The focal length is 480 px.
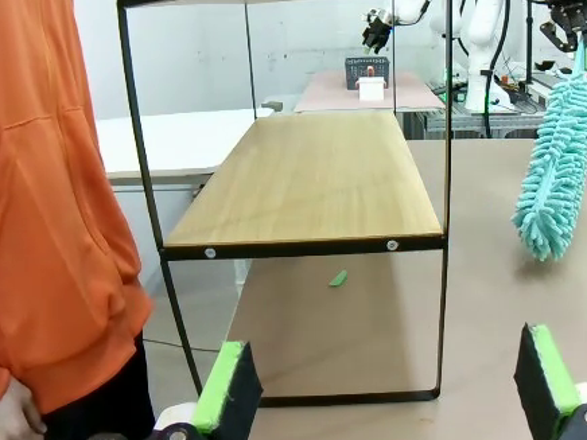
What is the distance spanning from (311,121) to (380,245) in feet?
1.125

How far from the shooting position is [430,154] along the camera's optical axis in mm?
985

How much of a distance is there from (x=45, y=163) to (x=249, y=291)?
27.8 centimetres

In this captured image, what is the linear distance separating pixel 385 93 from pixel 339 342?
1.724 meters

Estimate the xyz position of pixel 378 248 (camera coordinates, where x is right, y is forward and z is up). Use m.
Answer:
(0.058, 0.328, -0.019)

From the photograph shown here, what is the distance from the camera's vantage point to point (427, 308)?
1.670 feet

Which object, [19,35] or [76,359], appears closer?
[19,35]

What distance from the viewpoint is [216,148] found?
115.2 centimetres

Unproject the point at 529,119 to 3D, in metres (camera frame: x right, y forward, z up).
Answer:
(0.982, 1.839, 0.429)

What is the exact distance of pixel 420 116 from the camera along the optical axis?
2.000 meters

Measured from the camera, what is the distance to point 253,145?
0.550 metres

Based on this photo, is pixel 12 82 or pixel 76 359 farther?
pixel 76 359

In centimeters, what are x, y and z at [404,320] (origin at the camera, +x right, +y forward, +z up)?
(11.5, 49.5, -10.7)

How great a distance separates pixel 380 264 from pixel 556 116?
293mm

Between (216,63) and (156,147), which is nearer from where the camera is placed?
(156,147)

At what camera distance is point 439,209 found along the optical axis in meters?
0.736

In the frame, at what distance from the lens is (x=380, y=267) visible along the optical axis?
0.601 meters

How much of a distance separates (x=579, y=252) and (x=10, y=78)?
0.692 m

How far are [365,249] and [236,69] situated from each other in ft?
10.836

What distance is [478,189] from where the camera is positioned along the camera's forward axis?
2.618 feet

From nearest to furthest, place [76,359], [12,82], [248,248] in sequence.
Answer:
[248,248] → [12,82] → [76,359]

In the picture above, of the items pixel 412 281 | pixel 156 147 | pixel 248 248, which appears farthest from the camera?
pixel 156 147

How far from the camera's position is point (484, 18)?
1714 millimetres
